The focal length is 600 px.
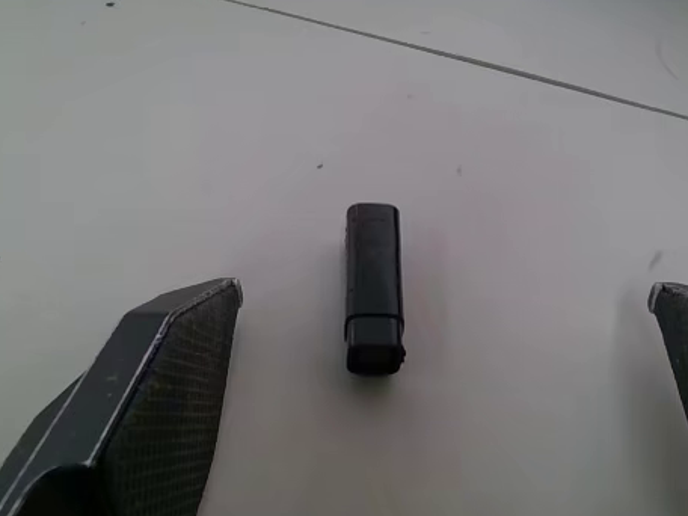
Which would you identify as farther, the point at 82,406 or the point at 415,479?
the point at 415,479

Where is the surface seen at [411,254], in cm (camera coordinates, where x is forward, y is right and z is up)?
(12.1, 1.4, 0.1)

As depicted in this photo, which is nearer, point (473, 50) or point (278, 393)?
point (278, 393)

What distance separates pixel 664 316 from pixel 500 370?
1.12 inches

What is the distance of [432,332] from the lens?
11.0 cm

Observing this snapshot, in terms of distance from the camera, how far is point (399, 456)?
9.6 centimetres

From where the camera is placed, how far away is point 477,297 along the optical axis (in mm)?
114

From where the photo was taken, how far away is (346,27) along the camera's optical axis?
173 millimetres

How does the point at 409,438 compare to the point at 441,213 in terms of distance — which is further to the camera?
the point at 441,213

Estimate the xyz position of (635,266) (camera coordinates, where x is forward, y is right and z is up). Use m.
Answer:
(0.119, 0.059, -0.002)

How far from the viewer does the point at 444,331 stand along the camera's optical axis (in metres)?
0.11

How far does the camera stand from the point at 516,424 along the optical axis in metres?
0.10

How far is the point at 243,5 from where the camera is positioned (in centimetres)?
18.3

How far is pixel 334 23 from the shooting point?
0.17 metres

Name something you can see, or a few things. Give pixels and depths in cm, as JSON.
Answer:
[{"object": "cap", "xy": [374, 285], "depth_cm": 10.2}]

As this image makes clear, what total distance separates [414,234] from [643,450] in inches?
2.27

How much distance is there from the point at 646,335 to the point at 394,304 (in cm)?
5.0

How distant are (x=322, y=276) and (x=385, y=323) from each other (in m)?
0.02
